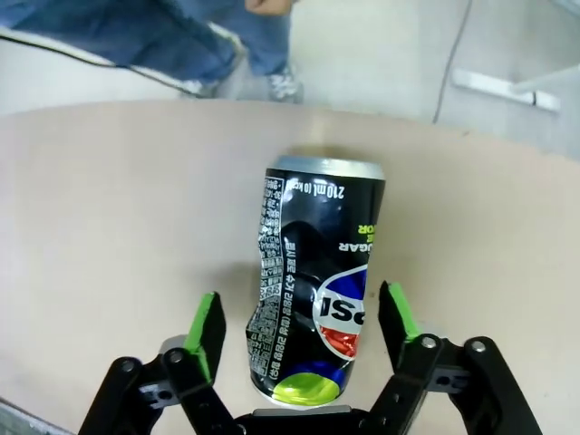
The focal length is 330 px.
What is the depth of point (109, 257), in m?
0.186
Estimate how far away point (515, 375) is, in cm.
18.2
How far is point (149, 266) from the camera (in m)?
0.184
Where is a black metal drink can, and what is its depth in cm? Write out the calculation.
Position in the image: (317, 291)
Endpoints: (260, 276), (366, 289)
Span in pixels = √((366 − 260)² + (289 − 276)²) = 107 px
True span ≈ 4.5 cm
Distance from the camera = focal length × true span / span in pixels = 330 × 4.5 / 107 = 13.9 cm
